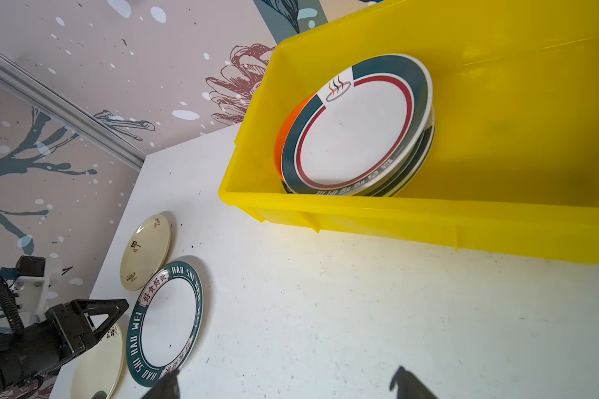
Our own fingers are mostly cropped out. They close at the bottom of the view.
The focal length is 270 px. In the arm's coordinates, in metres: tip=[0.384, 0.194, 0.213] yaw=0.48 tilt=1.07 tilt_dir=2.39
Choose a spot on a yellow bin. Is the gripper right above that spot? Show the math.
Yellow bin: at (541, 178)
Spot straight below the gripper: (403, 391)
Error right in the image ≈ 0.152 m
Error up in the image ≈ 0.159 m
Image right, in the arm's axes = (cos(yaw), sin(yaw)) = (cos(0.48), sin(0.48)) = (0.887, 0.462)
Image up, in the arm's axes = (-sin(yaw), cos(yaw)) = (-0.462, 0.887)
Move = error right · image right + error up · image up = 0.152 · (0.887, 0.462) + 0.159 · (-0.462, 0.887) = (0.061, 0.211) m
New position = tip + move = (0.384, 0.194) + (0.061, 0.211) = (0.445, 0.405) m
Distance to move = √(0.061² + 0.211²) = 0.220 m
Lined up (within 0.02 m)? 0.220 ≥ 0.02, so no
